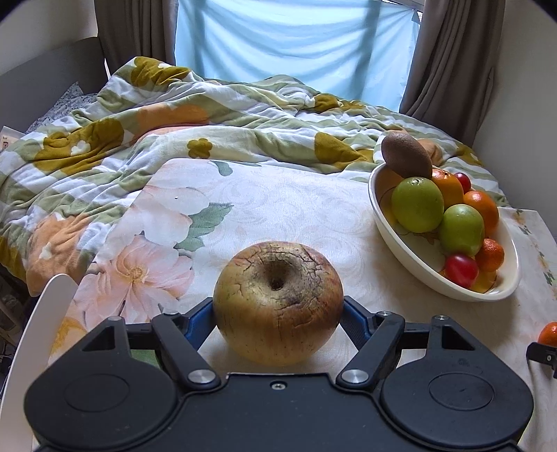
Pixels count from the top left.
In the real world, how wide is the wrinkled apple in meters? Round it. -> 0.07 m
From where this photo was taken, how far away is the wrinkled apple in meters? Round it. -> 0.12 m
